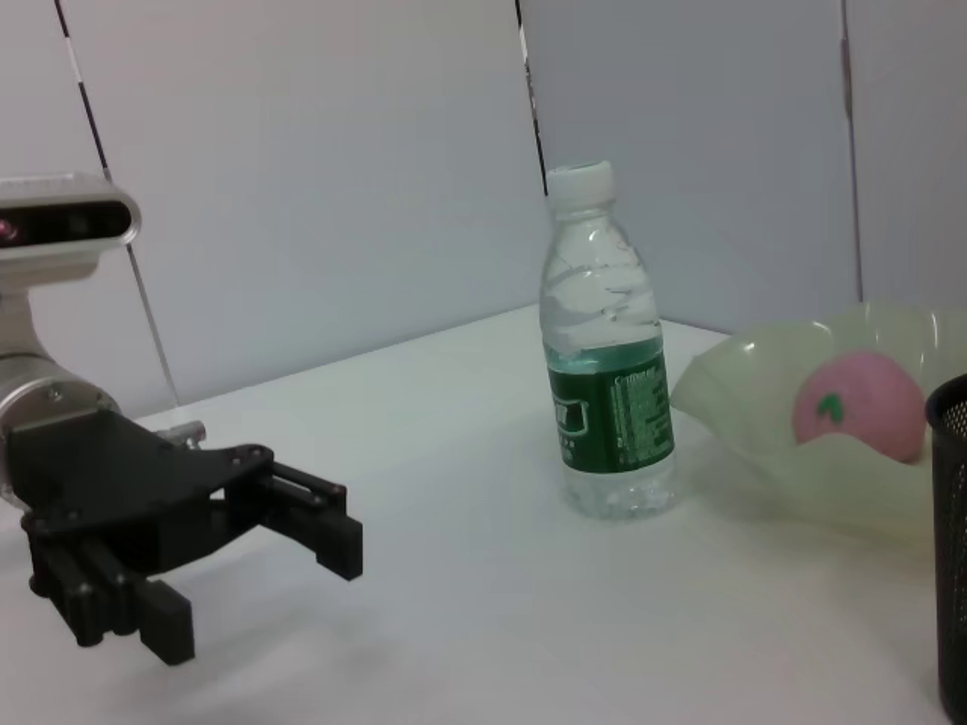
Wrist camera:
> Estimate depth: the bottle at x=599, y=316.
17.3 in
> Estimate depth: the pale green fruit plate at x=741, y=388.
20.5 in
